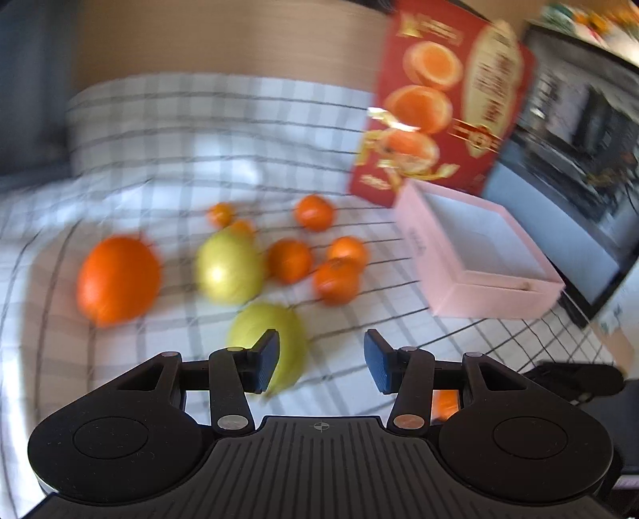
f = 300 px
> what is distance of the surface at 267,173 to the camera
14.6 in.
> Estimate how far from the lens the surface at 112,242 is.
7.8 in.
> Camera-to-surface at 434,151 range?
15.8 in.
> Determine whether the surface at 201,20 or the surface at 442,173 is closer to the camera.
The surface at 201,20.
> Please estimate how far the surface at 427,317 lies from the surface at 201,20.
17.8 in.
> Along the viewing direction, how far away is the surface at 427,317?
12.0 in.
